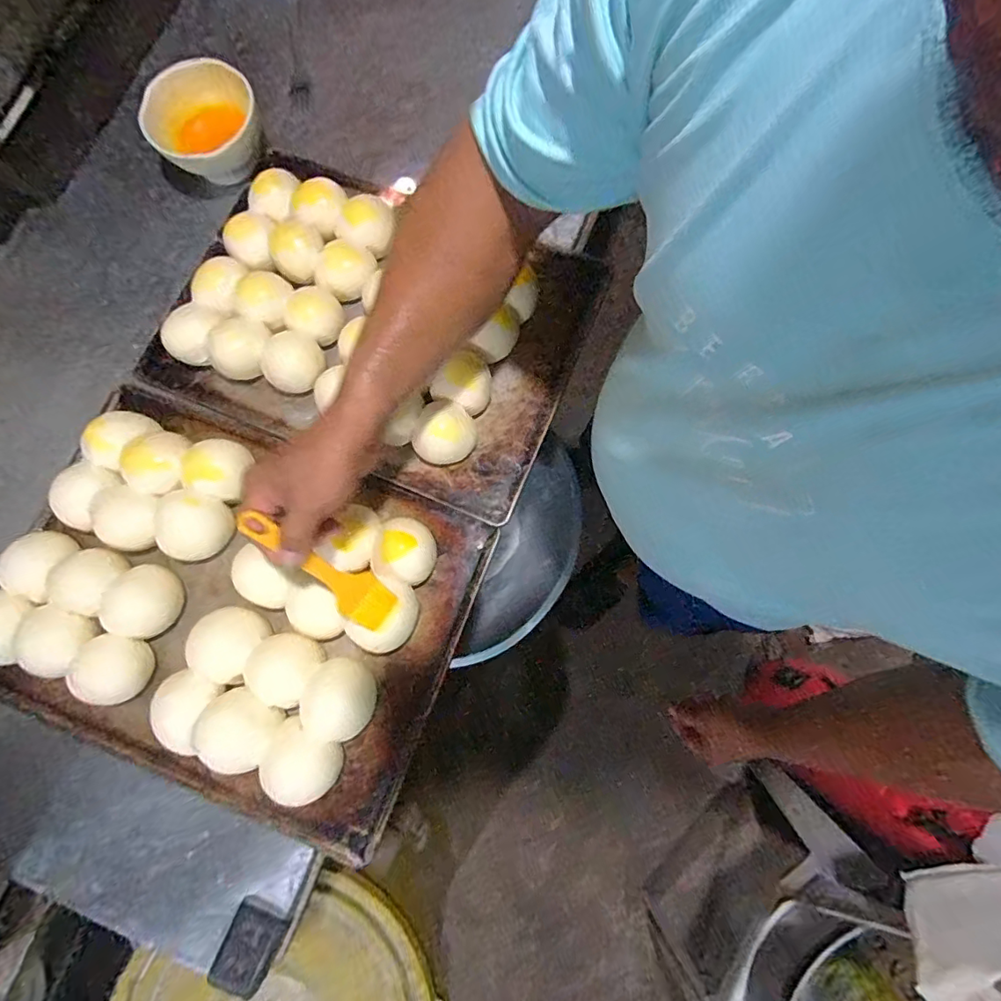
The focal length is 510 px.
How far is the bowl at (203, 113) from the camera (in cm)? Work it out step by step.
Edges: (216, 58), (216, 186)
Physical size across the view ≈ 14.9 cm
Size in pixels = 186 - 58 = 128 px
Distance from the camera = focal length * physical size / size in pixels = 510 * 14.9 / 128 = 59.4 cm
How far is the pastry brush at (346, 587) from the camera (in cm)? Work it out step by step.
Edges: (248, 510), (386, 621)
Physical size across the view ≈ 14.9 cm
Size in pixels = sqrt((386 - 248)^2 + (621 - 510)^2) = 177 px
Distance from the camera = focal length * physical size / size in pixels = 510 * 14.9 / 177 = 42.9 cm
